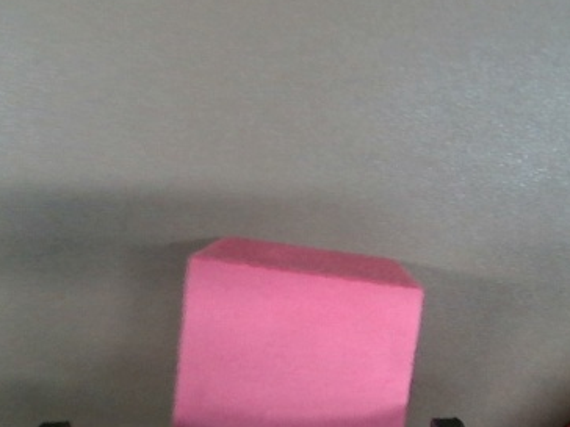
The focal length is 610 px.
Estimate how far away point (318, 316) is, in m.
0.151
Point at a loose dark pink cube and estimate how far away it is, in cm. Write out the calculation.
Position in the image: (298, 366)
Edges: (178, 355), (409, 388)
Size in the image = sqrt((409 - 178)^2 + (388 - 355)^2) = 233 px
Actual size: about 5.9 cm
Depth = focal length * actual size / size in the image = 610 * 5.9 / 233 = 15.4 cm
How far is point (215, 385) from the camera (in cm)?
15.4
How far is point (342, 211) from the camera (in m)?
0.208
